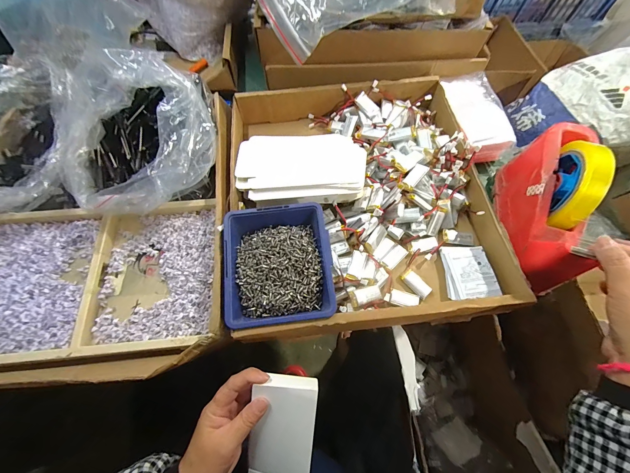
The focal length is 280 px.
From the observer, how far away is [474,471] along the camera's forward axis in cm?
70.4

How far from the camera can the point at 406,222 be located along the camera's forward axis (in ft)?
1.29

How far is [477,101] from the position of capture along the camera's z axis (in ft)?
1.53

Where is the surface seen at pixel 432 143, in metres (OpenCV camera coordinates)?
(0.179, -0.142, 0.426)

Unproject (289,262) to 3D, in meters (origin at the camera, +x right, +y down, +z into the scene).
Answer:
(-0.031, 0.031, 0.336)

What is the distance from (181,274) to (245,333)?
0.13 metres

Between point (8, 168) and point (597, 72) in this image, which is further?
point (597, 72)

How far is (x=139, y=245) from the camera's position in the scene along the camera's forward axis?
15.20 inches

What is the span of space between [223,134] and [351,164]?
0.20m

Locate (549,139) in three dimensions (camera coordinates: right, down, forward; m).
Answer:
(0.298, -0.124, 0.355)

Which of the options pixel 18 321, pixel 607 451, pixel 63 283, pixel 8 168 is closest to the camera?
pixel 607 451

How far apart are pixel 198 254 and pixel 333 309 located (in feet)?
0.64

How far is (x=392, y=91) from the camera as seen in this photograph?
18.45 inches

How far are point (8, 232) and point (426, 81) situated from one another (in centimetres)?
65.9

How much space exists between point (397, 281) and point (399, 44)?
1.253 feet

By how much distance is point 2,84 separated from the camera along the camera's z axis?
1.231ft

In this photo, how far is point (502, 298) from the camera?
31.3 cm

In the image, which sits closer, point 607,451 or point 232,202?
point 607,451

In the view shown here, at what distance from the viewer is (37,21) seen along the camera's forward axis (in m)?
0.43

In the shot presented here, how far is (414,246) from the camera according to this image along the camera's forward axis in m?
0.39

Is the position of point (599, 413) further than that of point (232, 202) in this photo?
No

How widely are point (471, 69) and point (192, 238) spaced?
53.6cm

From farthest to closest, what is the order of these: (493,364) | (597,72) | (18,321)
(597,72), (493,364), (18,321)
